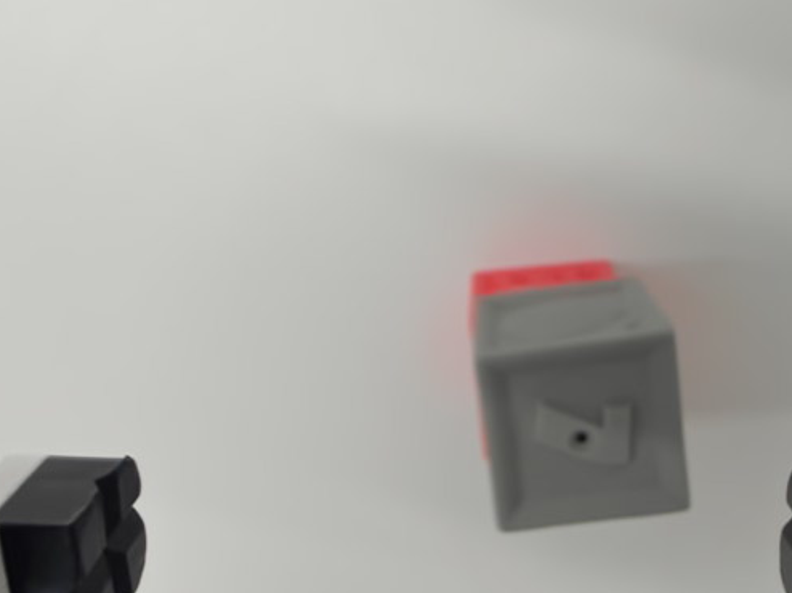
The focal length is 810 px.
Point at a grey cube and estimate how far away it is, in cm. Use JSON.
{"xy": [579, 380], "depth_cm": 21.7}
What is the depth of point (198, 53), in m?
0.296
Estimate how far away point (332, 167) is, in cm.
30.6
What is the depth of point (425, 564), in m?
0.352
